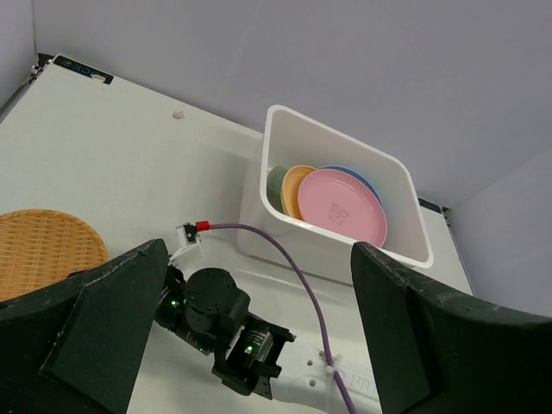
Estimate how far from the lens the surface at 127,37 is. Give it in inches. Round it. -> about 26 in
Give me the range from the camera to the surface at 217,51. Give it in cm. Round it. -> about 70 cm
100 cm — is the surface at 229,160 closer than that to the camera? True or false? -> true
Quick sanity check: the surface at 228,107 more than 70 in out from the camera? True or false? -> false
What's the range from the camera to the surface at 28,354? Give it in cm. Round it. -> about 7 cm
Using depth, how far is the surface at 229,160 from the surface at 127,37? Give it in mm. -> about 319 mm
